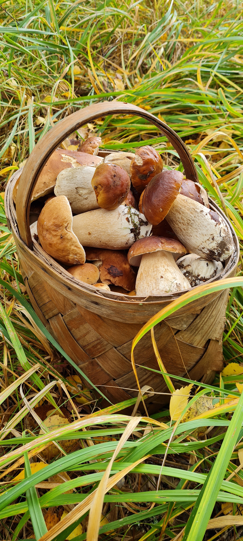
> How long is the brown mushroom cap at (56, 167)? A rough figure will do. Answer in a sentence.
Tip to tip, the brown mushroom cap at (56, 167) measures about 14 centimeters.
> Please estimate the real-world length of the basket rim, taking its longest visible dimension. A rough figure will do. Answer in a sentence.
The maximum extent of the basket rim is roughly 27 centimeters.
> How long is the glossy dark brown cap at (154, 247), measured along its longest visible side? A rough figure will do. Answer in a sentence.
The estimate for the length of the glossy dark brown cap at (154, 247) is 7 centimeters.
> Depth reading at the mushroom with soil on stem at (187, 218)? A rough figure will do. Answer in a sentence.
In camera coordinates, the mushroom with soil on stem at (187, 218) has a depth of 49 centimeters.
